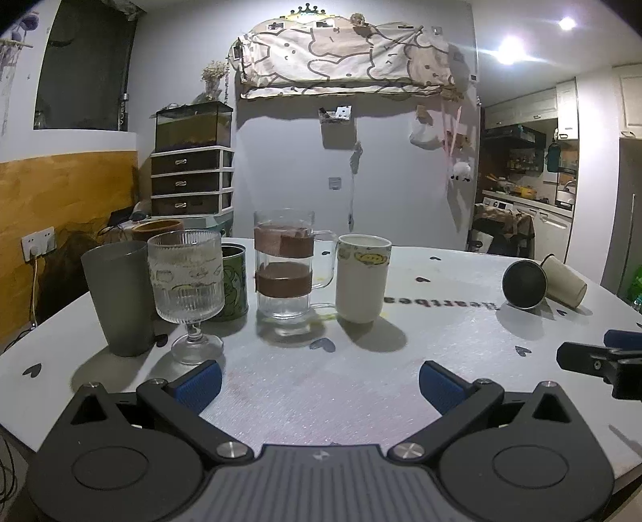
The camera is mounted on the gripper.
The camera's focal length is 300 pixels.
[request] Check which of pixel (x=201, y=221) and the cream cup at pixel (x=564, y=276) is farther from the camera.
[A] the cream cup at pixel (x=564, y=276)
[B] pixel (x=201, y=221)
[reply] [B] pixel (x=201, y=221)
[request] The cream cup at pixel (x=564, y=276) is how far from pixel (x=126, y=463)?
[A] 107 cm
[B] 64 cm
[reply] [B] 64 cm
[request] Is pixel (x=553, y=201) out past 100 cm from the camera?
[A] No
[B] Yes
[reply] [B] Yes
